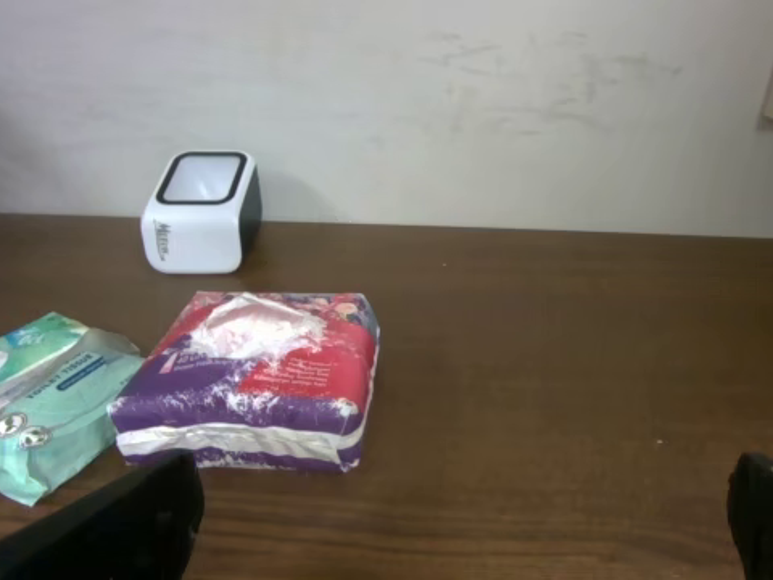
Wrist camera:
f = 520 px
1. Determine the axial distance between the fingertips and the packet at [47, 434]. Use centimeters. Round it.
14 cm in the pointing direction.
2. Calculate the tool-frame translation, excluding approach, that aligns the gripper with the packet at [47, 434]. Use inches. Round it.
Go 9 in to the left and 4 in down.
